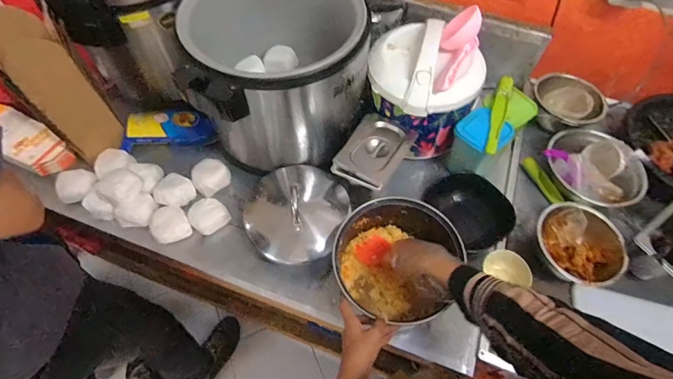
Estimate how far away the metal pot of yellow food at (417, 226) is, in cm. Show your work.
Endpoints: (331, 260), (466, 260)
True span: about 26.7 cm
Span in the image = 466 - 331 = 135 px
Focal length: about 370 px
Distance from the camera = focal length * true span / span in the image = 370 * 26.7 / 135 = 73.2 cm
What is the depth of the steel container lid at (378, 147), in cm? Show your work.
Endpoints: (395, 123), (351, 183)
True span: about 15.7 cm
Span in the image = sqrt((395 - 351)^2 + (183 - 123)^2) = 74 px
Distance from the camera = focal length * true span / span in the image = 370 * 15.7 / 74 = 78.5 cm
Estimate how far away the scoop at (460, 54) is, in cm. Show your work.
Endpoints: (477, 5), (435, 93)
True span: about 19.9 cm
Span in the image = sqrt((477 - 435)^2 + (93 - 5)^2) = 98 px
Distance from the camera = focal length * true span / span in the image = 370 * 19.9 / 98 = 75.1 cm
